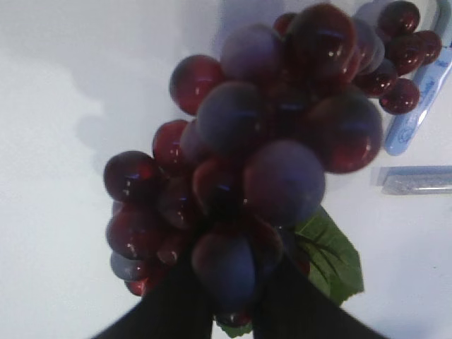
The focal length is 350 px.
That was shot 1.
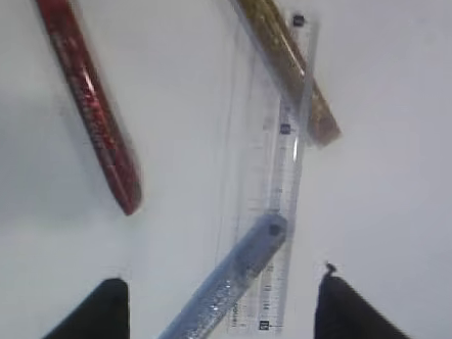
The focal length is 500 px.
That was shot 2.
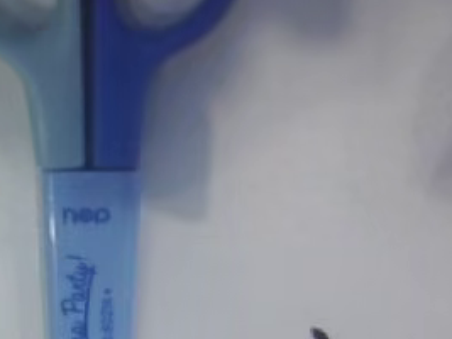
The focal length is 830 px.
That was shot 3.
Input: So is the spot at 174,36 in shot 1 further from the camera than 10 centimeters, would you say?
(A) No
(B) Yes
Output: B
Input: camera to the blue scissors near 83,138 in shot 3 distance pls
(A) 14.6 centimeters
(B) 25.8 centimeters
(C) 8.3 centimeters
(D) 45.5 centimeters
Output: A
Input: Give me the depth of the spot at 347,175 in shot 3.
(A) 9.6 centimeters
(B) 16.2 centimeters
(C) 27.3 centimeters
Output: B
